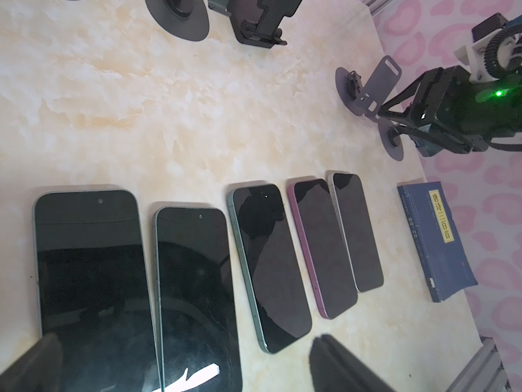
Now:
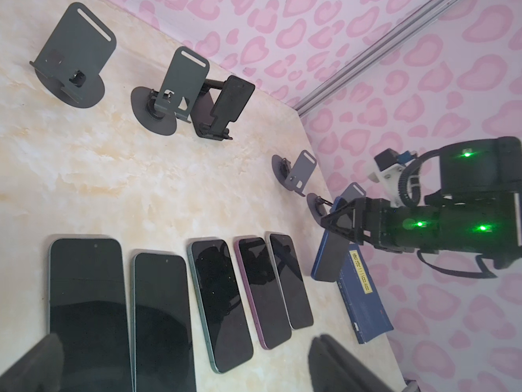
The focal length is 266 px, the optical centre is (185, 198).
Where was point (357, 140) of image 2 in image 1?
[455, 41]
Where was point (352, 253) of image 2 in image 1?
[432, 193]
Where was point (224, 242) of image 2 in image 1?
[275, 187]
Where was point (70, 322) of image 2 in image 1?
[71, 307]
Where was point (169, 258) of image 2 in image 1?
[204, 212]
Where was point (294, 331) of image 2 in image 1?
[360, 294]
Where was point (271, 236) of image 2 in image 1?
[335, 177]
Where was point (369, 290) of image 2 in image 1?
[450, 238]
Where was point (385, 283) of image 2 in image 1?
[470, 229]
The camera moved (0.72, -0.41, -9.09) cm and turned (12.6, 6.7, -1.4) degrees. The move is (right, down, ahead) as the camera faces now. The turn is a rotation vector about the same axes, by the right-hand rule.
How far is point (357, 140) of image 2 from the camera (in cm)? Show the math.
Match in image 1: (455, 41)
Lens distortion: small, but non-square pixels can throw off triangulation
Estimated depth ≈ 75.1 cm
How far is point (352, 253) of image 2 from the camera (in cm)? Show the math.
Match in image 1: (432, 193)
Lens distortion: small
With the camera's turn undone = (432, 193) rotated by (-12.6, -6.7, 1.4) degrees = (383, 255)
Shift in x = 383 − 352 = 31 px
Pixels from centre = 383 − 185 = 198 px
Depth = (focal length × move right − pixels from centre × move ahead) / shift = (266 × 0.72 − 198 × (-9.09)) / 31 = (191.52 − (-1799.82)) / 31 = 1991.34 / 31 = 64.2 cm
